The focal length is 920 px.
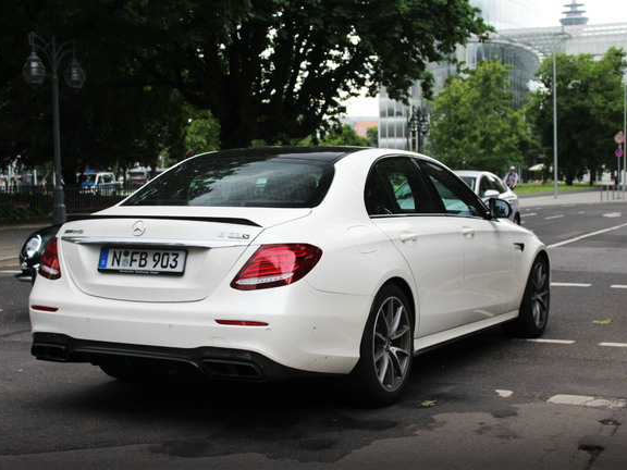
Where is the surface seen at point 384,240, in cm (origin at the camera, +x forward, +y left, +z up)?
(538, -42, -4)

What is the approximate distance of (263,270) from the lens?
183 inches

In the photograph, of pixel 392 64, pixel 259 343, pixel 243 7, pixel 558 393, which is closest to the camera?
pixel 259 343

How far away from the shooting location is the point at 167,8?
21.8 metres

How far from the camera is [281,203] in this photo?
5115 mm

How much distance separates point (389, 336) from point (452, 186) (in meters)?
1.78

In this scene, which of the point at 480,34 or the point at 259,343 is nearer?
the point at 259,343

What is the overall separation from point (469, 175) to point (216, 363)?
1531 centimetres

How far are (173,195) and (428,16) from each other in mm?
24069

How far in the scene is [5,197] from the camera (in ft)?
82.4

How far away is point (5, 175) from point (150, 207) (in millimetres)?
58311

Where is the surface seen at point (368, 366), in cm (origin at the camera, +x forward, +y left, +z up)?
(510, -30, -73)

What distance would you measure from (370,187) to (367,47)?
21885 millimetres

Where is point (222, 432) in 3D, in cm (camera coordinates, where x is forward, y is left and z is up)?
(482, 47, -103)

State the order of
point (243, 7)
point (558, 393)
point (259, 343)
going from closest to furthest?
point (259, 343), point (558, 393), point (243, 7)

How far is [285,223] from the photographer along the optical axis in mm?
4838

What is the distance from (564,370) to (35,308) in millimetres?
3595

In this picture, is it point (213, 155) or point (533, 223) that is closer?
point (213, 155)

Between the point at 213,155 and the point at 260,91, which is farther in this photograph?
the point at 260,91

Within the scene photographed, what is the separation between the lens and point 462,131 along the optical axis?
7787cm

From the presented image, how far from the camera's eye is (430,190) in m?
6.33

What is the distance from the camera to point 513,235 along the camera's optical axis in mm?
7323

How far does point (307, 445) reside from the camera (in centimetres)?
456
